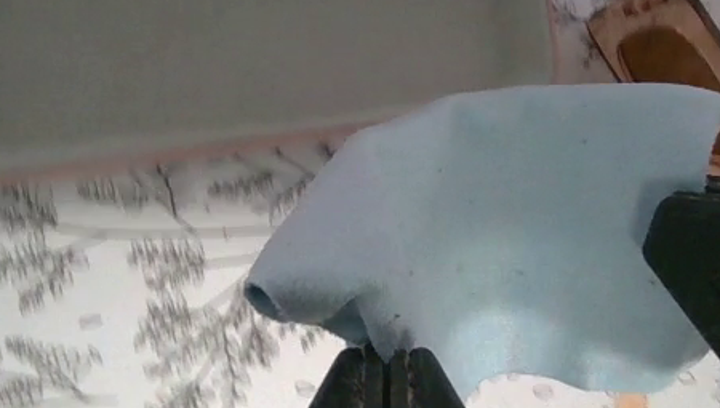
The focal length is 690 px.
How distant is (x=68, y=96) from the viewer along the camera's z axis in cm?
16.6

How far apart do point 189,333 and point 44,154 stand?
2.23 inches

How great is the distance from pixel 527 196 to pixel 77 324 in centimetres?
11.2

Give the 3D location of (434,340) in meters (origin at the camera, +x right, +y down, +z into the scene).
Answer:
(0.012, 0.022, 0.116)

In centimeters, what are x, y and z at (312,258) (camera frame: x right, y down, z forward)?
(-0.6, 0.7, 9.1)

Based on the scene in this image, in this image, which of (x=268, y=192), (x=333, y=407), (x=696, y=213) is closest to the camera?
(x=333, y=407)

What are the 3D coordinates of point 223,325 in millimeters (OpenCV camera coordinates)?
(-35, 31, 183)

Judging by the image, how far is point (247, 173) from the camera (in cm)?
18.3

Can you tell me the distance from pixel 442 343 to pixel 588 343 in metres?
0.032

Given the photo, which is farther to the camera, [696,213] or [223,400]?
[223,400]

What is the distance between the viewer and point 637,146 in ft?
0.412

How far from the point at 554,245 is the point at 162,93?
0.339 feet

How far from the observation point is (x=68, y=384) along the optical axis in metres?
0.170

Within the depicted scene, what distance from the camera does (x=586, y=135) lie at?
0.125m

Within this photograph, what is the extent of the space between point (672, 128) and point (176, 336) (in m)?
0.126

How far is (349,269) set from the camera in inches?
3.63

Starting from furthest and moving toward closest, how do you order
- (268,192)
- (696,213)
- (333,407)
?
(268,192) → (696,213) → (333,407)

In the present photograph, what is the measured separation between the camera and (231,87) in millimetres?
180

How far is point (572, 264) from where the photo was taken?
0.131m

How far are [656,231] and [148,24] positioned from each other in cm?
12.8

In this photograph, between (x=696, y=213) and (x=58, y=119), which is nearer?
(x=696, y=213)

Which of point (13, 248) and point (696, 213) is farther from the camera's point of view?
point (13, 248)

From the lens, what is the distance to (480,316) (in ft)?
0.413
